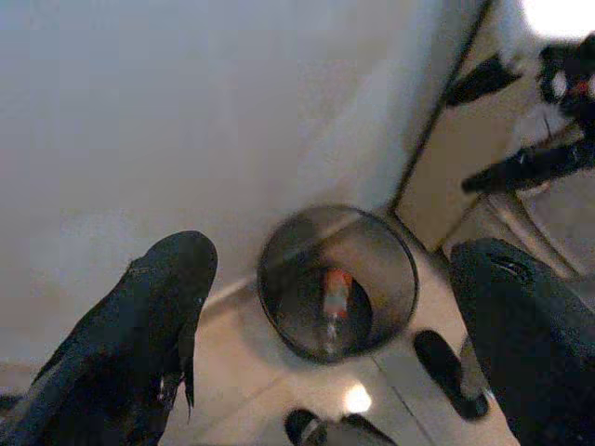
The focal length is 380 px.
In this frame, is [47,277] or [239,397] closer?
[47,277]

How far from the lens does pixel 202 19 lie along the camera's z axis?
27.7 centimetres

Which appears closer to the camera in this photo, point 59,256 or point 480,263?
point 480,263

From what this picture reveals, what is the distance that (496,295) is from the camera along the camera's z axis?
7.9 cm

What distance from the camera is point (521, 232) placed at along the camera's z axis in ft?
1.996

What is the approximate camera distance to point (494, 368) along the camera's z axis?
0.261ft

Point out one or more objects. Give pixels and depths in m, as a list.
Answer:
- bin (400, 252): 0.634 m

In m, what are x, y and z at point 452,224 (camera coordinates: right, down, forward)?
(0.293, -0.004, 0.739)

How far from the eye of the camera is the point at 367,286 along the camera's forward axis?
0.760 meters

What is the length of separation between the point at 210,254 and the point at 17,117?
0.800 ft

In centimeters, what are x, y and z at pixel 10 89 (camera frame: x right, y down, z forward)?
(-18.6, -8.8, 24.0)

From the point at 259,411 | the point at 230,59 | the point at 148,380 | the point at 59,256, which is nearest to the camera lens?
the point at 148,380

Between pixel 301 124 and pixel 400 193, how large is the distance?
1.438 feet

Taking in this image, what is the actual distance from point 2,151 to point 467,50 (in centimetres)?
53.6

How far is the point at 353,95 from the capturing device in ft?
1.506

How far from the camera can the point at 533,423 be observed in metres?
0.067

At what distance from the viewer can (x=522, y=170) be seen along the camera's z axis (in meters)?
0.261

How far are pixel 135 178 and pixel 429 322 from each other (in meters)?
0.683
